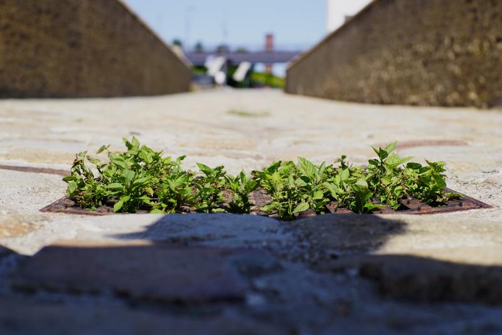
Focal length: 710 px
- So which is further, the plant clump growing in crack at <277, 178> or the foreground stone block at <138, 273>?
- The plant clump growing in crack is further.
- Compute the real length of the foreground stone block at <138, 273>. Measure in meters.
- I'd put the foreground stone block at <138, 273> at 0.159 meters.
